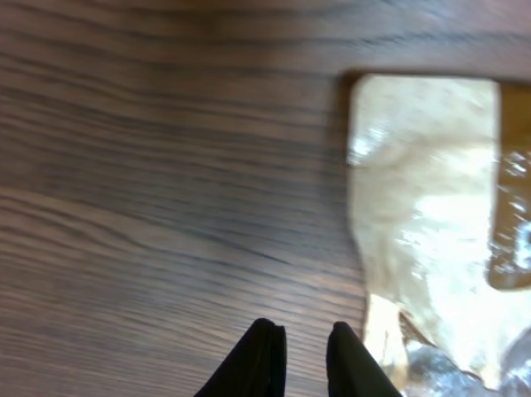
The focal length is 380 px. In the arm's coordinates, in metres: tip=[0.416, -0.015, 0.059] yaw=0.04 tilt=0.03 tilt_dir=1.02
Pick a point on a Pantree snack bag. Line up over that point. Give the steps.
Pantree snack bag: at (509, 204)
Going straight down, the gripper lands at: (297, 222)
Offset right in the picture ≈ 0.065 m
Offset up in the picture ≈ 0.023 m
Picture right, in the arm's axes = (cos(yaw), sin(yaw)) = (cos(0.04), sin(0.04)) = (0.999, 0.040)
Picture up, in the arm's axes = (-sin(yaw), cos(yaw)) = (-0.040, 0.999)
Move = offset right × picture right + offset up × picture up = 0.065 × (0.999, 0.040) + 0.023 × (-0.040, 0.999) = (0.064, 0.026) m
New position = tip + move = (0.416, -0.015) + (0.064, 0.026) = (0.480, 0.011) m
Distance to move = √(0.064² + 0.026²) = 0.069 m
Lined up before moving (within 0.02 m)? 0.069 ≥ 0.02, so no
